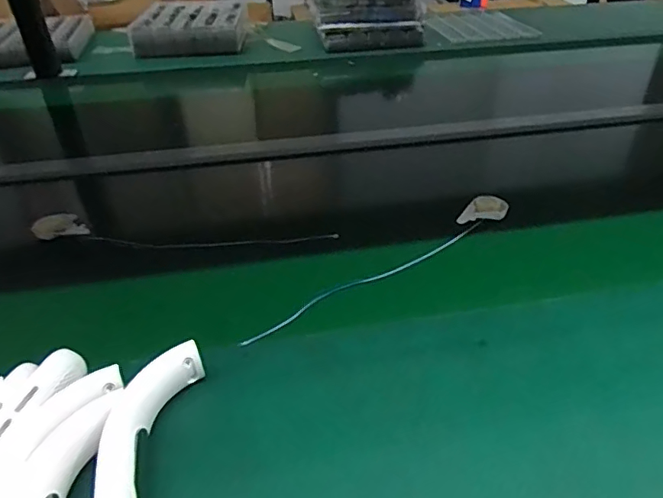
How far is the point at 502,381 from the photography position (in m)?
0.449

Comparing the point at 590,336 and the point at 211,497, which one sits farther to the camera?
the point at 590,336

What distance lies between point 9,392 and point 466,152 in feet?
7.643

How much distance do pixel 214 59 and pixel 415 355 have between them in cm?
103.3

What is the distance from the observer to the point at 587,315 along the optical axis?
50.5 centimetres

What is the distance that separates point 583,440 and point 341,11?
117.8 centimetres

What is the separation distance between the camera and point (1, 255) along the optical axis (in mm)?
1063

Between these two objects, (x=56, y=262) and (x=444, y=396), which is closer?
(x=444, y=396)

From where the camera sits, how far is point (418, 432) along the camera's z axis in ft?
1.371

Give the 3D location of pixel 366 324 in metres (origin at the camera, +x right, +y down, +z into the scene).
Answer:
(0.034, 0.074, 0.514)

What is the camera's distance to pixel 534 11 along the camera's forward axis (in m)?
1.998

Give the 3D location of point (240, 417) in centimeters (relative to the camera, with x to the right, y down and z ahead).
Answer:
(-7.2, 13.5, 43.3)

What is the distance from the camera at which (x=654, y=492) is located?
0.366m

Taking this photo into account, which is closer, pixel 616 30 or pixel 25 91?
pixel 25 91

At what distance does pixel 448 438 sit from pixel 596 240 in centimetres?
35.0

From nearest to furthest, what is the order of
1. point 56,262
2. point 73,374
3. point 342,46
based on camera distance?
point 73,374 < point 56,262 < point 342,46

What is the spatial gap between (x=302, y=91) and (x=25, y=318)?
100.9 centimetres

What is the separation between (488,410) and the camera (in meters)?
0.430

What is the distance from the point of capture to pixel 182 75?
50.59 inches

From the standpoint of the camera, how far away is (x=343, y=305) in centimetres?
54.1

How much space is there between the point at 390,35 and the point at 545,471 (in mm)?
1110

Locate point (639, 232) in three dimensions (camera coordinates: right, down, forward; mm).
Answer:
(381, -20, 628)

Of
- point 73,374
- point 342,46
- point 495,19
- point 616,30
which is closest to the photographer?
point 73,374
